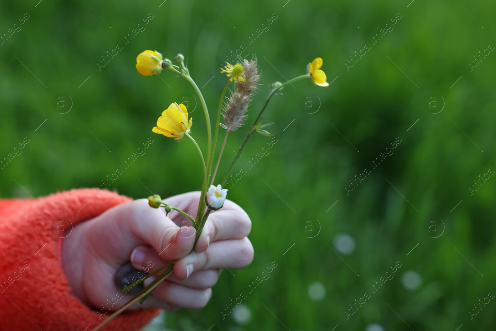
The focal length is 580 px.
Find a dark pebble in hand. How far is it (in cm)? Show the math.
Position in the image: (129, 278)
Opposite edges: (117, 270), (143, 288)
Span in pixels = √((143 - 117)² + (288 - 270)²) = 32 px
Real span ≈ 1.1 cm
Depth = focal length · real span / span in pixels = 580 · 1.1 / 32 = 19.9 cm
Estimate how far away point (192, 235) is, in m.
0.169
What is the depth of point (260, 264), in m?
0.267
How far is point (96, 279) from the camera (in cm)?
20.7
